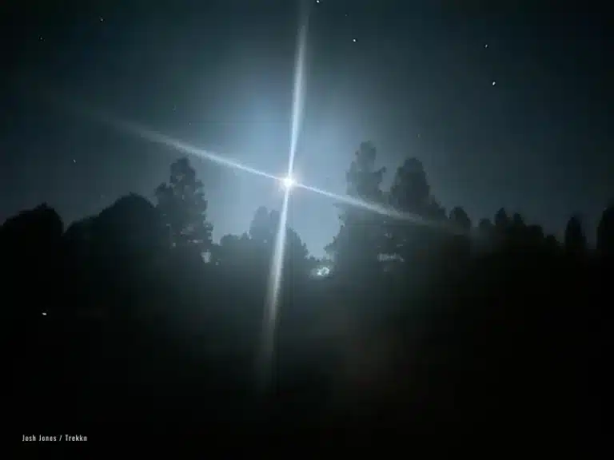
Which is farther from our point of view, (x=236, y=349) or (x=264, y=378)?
(x=236, y=349)

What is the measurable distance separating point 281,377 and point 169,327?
7.44 meters

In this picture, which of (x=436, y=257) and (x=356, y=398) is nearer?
(x=356, y=398)

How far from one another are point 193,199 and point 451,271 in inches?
808

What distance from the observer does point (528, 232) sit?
28516 millimetres

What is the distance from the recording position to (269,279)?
1015 inches

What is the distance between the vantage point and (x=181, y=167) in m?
33.1

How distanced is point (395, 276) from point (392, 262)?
15.4ft

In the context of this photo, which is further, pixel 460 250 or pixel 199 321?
pixel 460 250

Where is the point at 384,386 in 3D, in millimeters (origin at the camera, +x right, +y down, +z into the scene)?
(2524, 5139, 13500)

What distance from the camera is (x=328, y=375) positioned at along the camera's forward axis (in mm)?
14578

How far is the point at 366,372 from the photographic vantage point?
48.7 feet

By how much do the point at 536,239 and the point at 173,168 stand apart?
1055 inches

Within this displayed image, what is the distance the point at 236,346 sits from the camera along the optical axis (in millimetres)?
17969

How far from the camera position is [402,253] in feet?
96.7

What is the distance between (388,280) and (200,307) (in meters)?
11.4

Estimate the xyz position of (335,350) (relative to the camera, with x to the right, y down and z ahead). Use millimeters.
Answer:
(1173, 5008, 17062)

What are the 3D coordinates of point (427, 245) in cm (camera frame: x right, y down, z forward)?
(826, 107, 2834)

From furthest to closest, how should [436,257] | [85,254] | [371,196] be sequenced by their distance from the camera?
[371,196], [436,257], [85,254]

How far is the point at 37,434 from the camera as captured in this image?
1092cm

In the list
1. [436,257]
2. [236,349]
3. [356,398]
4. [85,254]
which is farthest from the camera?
[436,257]

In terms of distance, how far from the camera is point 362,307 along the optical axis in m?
23.0

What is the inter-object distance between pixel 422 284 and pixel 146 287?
1542cm
